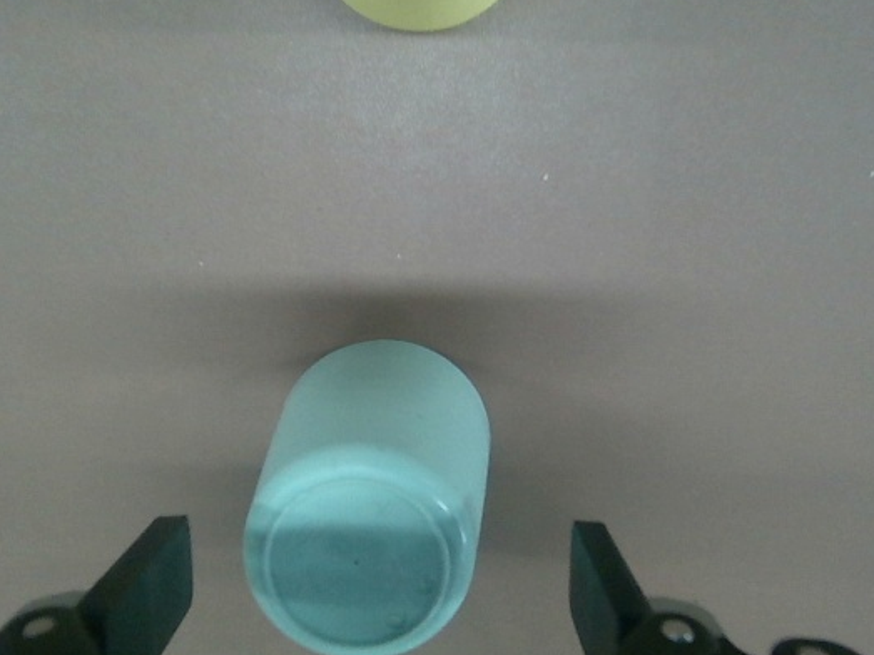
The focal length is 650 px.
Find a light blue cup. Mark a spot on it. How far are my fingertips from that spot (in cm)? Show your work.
Where the fingertips would meet: pixel (387, 537), depth ≈ 16.4 cm
Light blue cup: pixel (365, 517), depth ≈ 15.1 cm
Forward = object depth − fingertip depth = 15.1 − 16.4 = -1.3 cm
Right of the fingertips ≈ -0.4 cm
Down from the fingertips ≈ -0.9 cm
Distance = √(forward² + right² + down²) = √((-1.3)² + (-0.4)² + (-0.9)²) = 1.6 cm
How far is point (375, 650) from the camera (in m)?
0.155
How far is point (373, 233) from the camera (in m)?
0.224
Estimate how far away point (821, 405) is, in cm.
23.1
